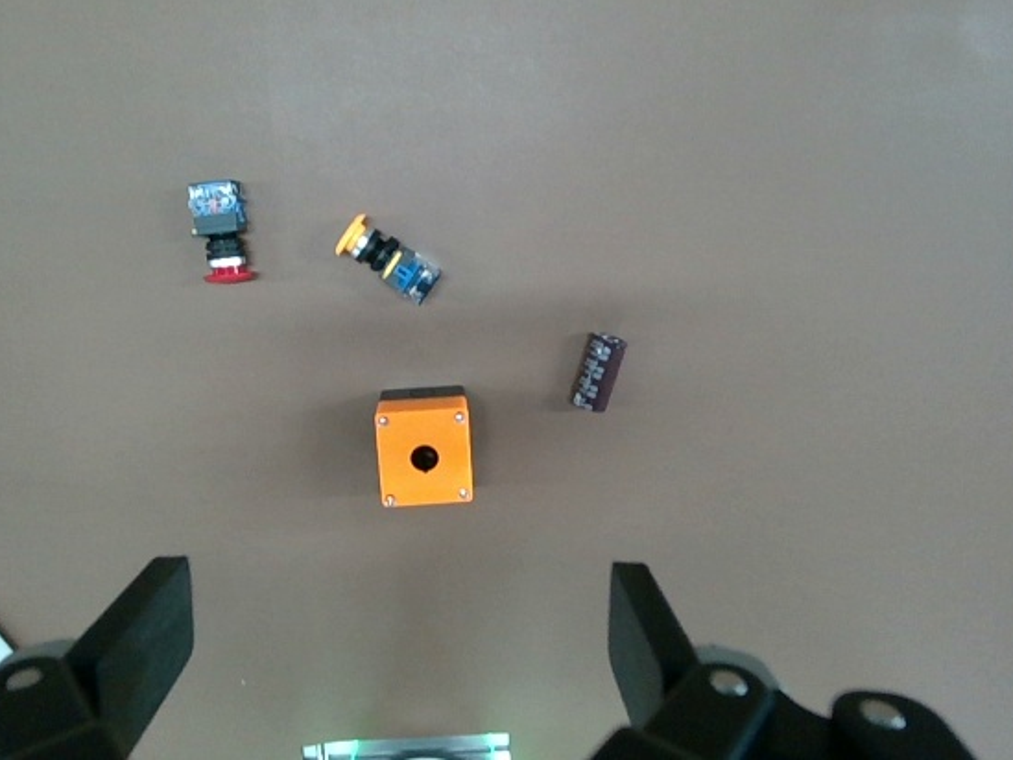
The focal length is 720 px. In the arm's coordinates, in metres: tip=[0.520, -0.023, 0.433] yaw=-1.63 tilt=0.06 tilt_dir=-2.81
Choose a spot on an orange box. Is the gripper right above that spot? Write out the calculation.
Orange box: at (423, 423)
Where the gripper would land: (425, 304)
Gap right in the picture ≈ -0.002 m
Gap up in the picture ≈ -0.084 m
Picture right, in the arm's axes = (cos(yaw), sin(yaw)) = (cos(-1.63), sin(-1.63)) = (-0.059, -0.998)
Picture up, in the arm's axes = (-sin(yaw), cos(yaw)) = (0.998, -0.059)
Move = gap right · picture right + gap up · picture up = -0.002 · (-0.059, -0.998) + (-0.084) · (0.998, -0.059) = (-0.084, 0.007) m
New position = tip + move = (0.520, -0.023) + (-0.084, 0.007) = (0.436, -0.016) m
Distance to move = √((-0.084)² + 0.007²) = 0.084 m
Lined up (within 0.02 m)? 0.084 ≥ 0.02, so no
